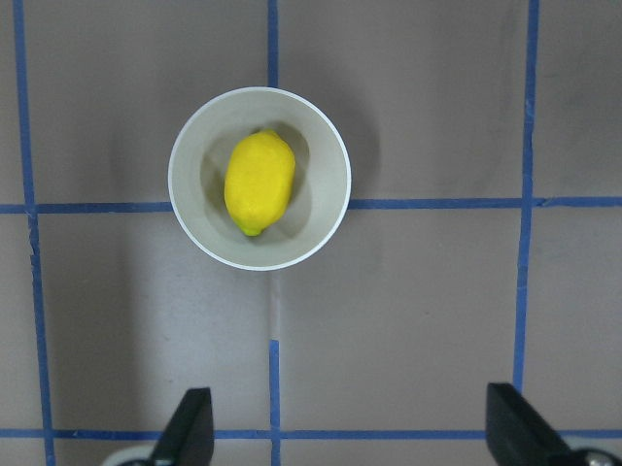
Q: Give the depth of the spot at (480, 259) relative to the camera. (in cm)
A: The depth is 44.5 centimeters.
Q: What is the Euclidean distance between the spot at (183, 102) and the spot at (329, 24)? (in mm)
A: roughly 158 millimeters
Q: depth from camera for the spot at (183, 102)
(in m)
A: About 0.436 meters.
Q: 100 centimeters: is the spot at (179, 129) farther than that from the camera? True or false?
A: false
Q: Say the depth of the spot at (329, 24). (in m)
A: Roughly 0.425 meters from the viewpoint.
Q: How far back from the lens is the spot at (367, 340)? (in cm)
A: It's 45.6 centimeters away.
